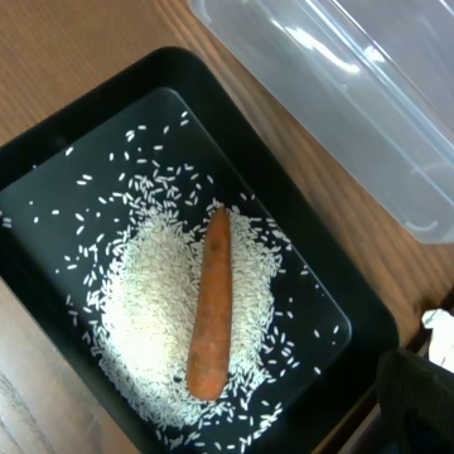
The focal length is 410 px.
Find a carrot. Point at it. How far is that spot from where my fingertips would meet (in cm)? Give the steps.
Where the fingertips would meet: at (175, 372), depth ≈ 9.5 cm
Carrot: at (208, 357), depth ≈ 26.3 cm
Forward = object depth − fingertip depth = 26.3 − 9.5 = 16.8 cm
Right of the fingertips ≈ 2.0 cm
Down from the fingertips ≈ 5.0 cm
Straight-line distance = √(forward² + right² + down²) = √(16.8² + 2.0² + 5.0²) = 17.6 cm
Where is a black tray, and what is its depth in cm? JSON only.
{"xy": [167, 87], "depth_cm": 30.6}
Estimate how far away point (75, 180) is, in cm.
28.5
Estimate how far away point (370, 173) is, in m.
0.320
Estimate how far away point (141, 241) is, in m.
0.290
